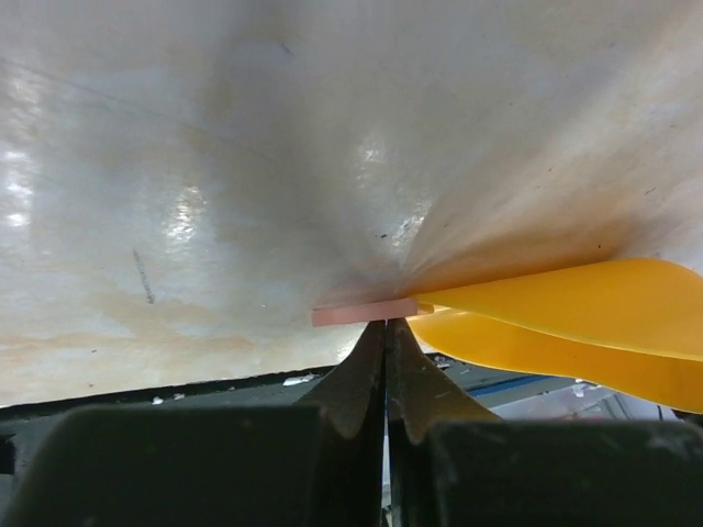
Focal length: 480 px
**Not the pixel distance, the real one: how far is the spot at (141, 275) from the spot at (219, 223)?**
About 0.019 m apart.

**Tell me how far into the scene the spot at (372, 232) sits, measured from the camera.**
About 0.103 m from the camera.

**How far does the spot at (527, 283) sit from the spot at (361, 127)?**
~0.088 m

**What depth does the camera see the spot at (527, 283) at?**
About 0.140 m.

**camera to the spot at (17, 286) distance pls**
It's about 0.084 m away.

